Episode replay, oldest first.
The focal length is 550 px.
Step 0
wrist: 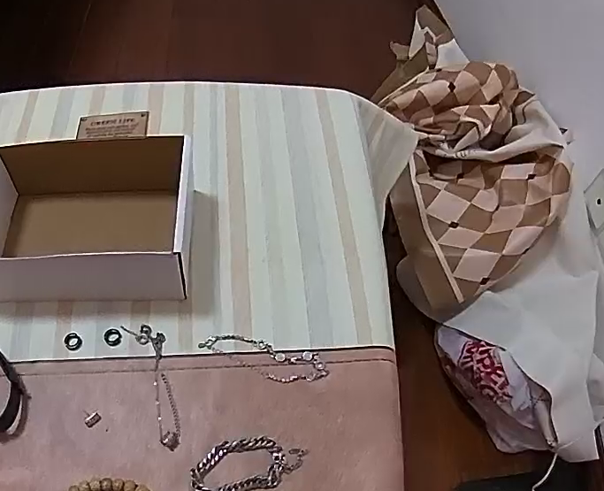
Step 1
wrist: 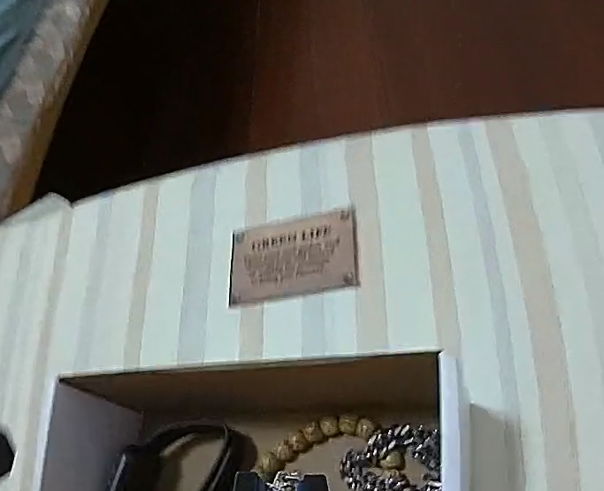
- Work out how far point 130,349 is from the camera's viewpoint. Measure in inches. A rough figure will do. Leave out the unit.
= 12
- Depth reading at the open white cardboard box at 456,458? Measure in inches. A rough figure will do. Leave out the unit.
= 6
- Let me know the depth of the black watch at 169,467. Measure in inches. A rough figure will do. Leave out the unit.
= 10
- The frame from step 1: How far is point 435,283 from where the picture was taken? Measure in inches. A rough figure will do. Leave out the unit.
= 10
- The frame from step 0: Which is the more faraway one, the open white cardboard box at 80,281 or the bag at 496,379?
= bag
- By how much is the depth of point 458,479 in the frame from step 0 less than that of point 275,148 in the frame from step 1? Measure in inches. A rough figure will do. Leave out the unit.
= 8
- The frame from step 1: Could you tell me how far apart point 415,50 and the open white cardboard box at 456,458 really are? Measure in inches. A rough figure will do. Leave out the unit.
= 38
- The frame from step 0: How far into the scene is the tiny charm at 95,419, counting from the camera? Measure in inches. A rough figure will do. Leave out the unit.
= 14
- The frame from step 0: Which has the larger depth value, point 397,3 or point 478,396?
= point 397,3
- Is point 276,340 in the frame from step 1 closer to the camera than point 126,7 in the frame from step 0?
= Yes.
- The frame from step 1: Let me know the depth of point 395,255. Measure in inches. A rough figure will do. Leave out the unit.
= 11
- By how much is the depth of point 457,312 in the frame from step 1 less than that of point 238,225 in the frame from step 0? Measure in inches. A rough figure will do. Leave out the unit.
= 9
